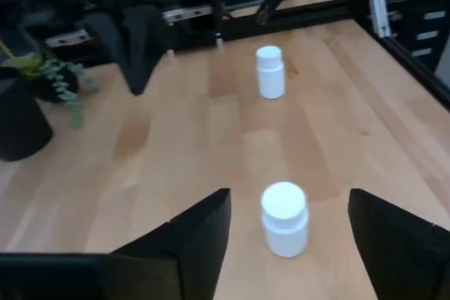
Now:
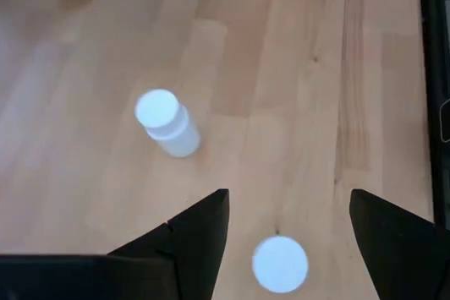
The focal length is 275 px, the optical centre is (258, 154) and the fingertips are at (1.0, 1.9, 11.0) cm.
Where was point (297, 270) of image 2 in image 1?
out of view
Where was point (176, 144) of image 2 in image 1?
[289, 241]
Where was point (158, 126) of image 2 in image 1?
[289, 217]
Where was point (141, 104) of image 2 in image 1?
[266, 198]
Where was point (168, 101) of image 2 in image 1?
[294, 192]
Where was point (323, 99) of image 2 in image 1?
[394, 160]
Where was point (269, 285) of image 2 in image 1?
out of view
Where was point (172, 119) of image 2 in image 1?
[302, 209]
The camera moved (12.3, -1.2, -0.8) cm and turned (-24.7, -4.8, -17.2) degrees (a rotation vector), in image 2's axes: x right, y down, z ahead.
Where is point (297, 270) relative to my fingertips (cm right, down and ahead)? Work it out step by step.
Match in image 1: out of view, so can't triangulate
Depth ≈ 17.8 cm
Right of the camera = (x − centre x) × depth / focal length = (297 − 258) × 17.8 / 275 = 2.5 cm
Down from the camera = (y − centre y) × depth / focal length = (270 − 154) × 17.8 / 275 = 7.5 cm
From the fingertips = (right, down, depth) − fingertips = (2.5, 7.5, 17.8) − (1.0, 1.9, 11.0) = (1.5, 5.6, 6.8) cm
Would the fingertips close on that exact spot? no
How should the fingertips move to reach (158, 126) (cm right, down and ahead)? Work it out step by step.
Match in image 1: (289, 217)
Lens distortion: small
With the camera's turn undone = (289, 217) rotated by (24.7, 4.8, 17.2) degrees = (310, 108)
Parallax in x = 310 − 158 = 152 px
Pixels from centre = 310 − 258 = 52 px
Depth = (focal length × move right − pixels from centre × move ahead) / parallax = (275 × 12.3 − 52 × (-0.8)) / 152 = (3382.5 − (-41.6)) / 152 = 3424.1 / 152 = 22.5 cm
Right of the camera = (x − centre x) × depth / focal length = (158 − 258) × 22.5 / 275 = -8.2 cm
Down from the camera = (y − centre y) × depth / focal length = (126 − 154) × 22.5 / 275 = -2.3 cm
From the fingertips = (right, down, depth) − fingertips = (-8.2, -2.3, 22.5) − (1.0, 1.9, 11.0) = (-9.2, -4.2, 11.5) cm
Would the fingertips close on that exact spot? no
